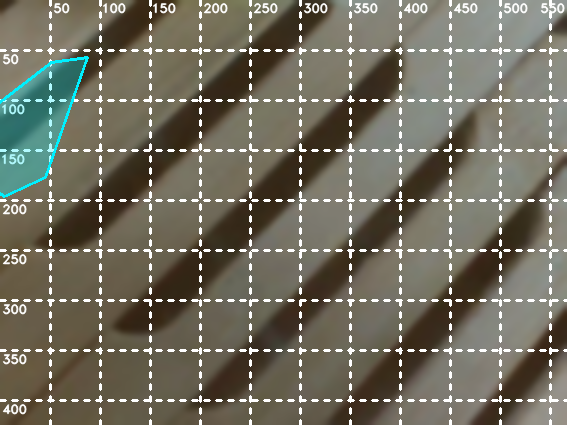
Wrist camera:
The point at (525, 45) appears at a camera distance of 158 mm.
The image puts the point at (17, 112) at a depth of 148 mm.
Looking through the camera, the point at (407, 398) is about 150 mm away.
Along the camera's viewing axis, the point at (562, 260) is 156 mm out.
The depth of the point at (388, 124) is 154 mm.
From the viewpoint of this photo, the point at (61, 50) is 147 mm away.
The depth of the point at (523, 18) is 159 mm.
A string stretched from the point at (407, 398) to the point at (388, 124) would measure 38 mm.
